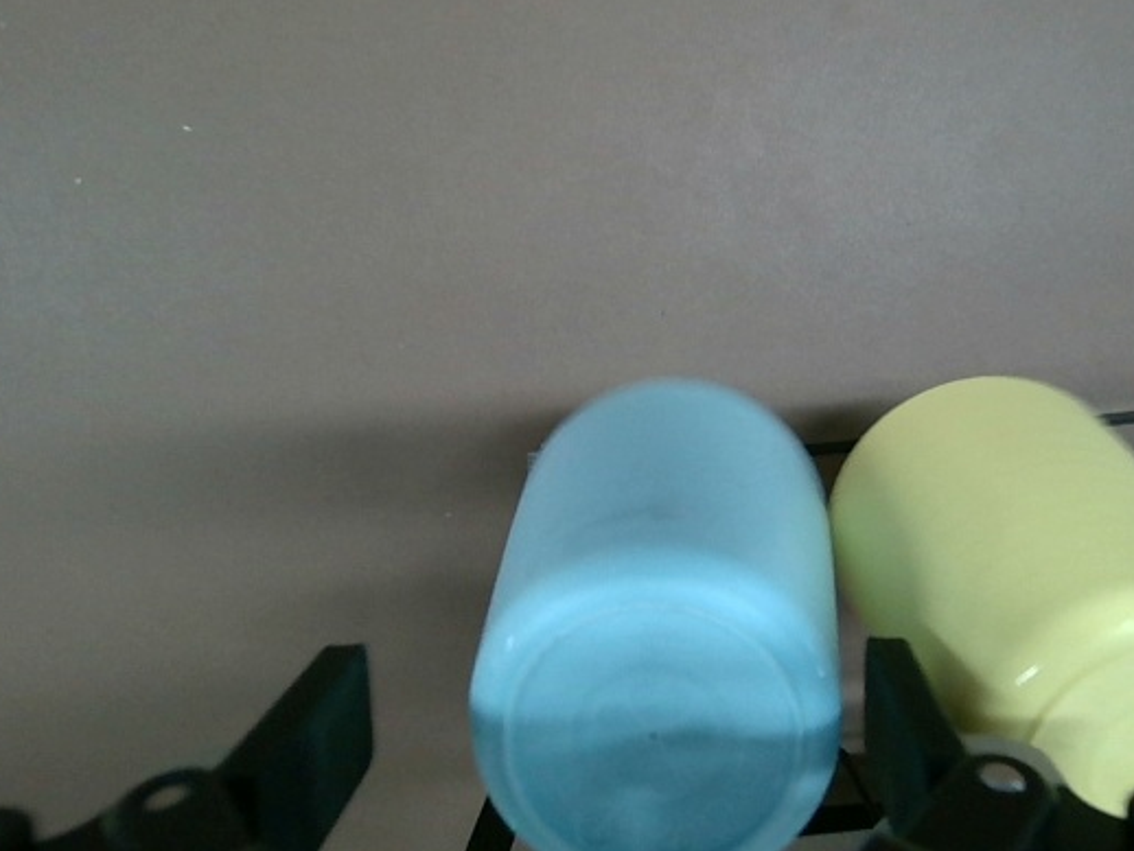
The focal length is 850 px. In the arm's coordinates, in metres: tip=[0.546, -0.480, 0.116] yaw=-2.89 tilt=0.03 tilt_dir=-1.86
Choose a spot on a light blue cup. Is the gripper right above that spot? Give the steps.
Light blue cup: at (657, 644)
Where the gripper would land: (621, 658)
Offset right in the picture ≈ 0.007 m
Offset up in the picture ≈ 0.017 m
Picture right, in the arm's axes = (cos(yaw), sin(yaw)) = (cos(-2.89), sin(-2.89)) = (-0.969, -0.249)
Picture up, in the arm's axes = (-sin(yaw), cos(yaw)) = (0.249, -0.969)
Move = offset right × picture right + offset up × picture up = 0.007 × (-0.969, -0.249) + 0.017 × (0.249, -0.969) = (-0.003, -0.018) m
New position = tip + move = (0.546, -0.480) + (-0.003, -0.018) = (0.543, -0.498) m
Distance to move = √((-0.003)² + (-0.018)²) = 0.018 m
Lined up (within 0.02 m)? 0.018 < 0.02, so yes
